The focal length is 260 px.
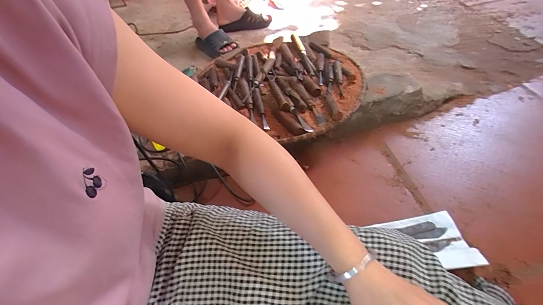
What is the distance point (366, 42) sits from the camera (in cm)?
102.1

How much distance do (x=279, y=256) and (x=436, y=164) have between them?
53.1cm

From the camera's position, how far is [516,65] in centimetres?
92.3

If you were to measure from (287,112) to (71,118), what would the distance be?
519 mm

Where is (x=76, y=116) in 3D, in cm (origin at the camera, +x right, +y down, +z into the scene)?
(-13.7, -2.6, 18.2)

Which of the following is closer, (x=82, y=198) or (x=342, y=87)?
(x=82, y=198)

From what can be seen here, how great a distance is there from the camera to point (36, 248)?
16.8 centimetres

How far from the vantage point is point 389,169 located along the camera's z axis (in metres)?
0.67

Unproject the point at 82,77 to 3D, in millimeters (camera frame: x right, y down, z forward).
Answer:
(-126, -50, 173)

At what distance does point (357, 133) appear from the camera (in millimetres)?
735

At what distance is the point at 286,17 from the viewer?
1.26 meters

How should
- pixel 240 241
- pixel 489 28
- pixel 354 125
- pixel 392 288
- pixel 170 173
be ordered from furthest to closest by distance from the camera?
pixel 489 28, pixel 354 125, pixel 170 173, pixel 240 241, pixel 392 288

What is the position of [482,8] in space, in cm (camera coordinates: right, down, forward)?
(103.8, -70.9, 127.7)

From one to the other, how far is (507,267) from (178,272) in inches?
23.58

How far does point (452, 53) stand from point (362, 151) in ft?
2.09

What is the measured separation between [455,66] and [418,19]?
1.308 feet

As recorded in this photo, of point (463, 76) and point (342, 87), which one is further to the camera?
point (463, 76)

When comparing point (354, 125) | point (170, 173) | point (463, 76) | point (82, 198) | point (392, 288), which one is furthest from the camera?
point (463, 76)

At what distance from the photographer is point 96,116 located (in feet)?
0.63

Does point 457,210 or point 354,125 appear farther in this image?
point 354,125

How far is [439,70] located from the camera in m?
0.90

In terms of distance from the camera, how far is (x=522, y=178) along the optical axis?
2.037 feet

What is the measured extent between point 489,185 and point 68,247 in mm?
782
